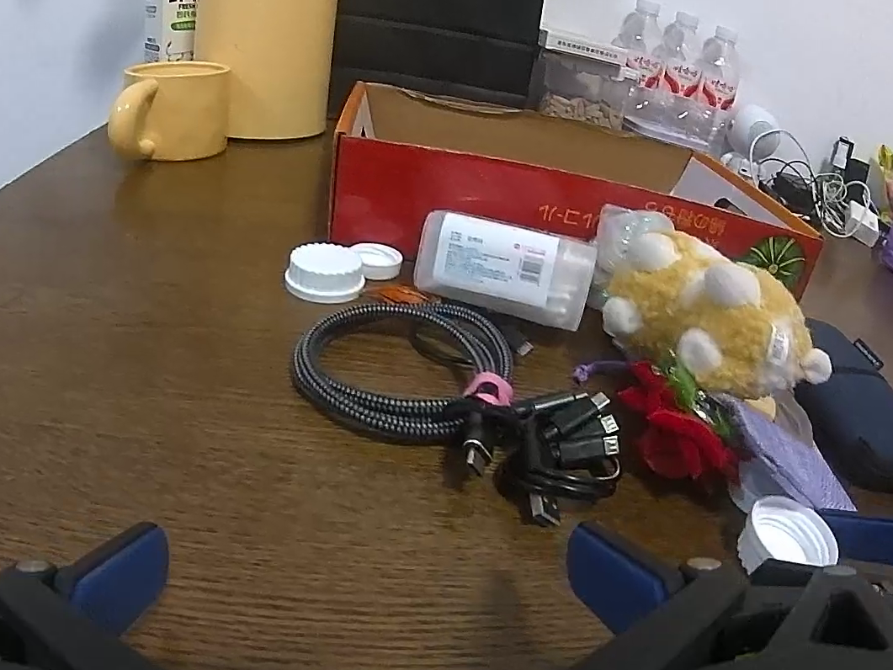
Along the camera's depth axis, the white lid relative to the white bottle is closer.
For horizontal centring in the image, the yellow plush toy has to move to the left.
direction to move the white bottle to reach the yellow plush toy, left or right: right
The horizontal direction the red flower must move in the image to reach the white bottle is left.
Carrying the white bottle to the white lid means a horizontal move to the right in the frame.
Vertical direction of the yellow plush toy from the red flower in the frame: up
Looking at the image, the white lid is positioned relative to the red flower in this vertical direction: down.
